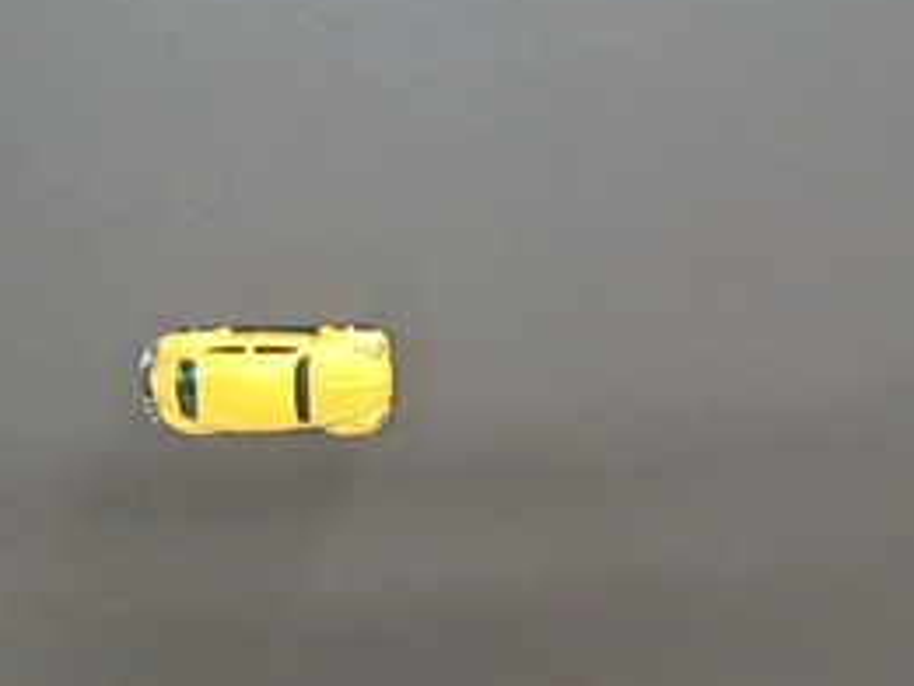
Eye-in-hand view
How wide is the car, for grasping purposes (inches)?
2 inches
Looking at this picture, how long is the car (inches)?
4 inches
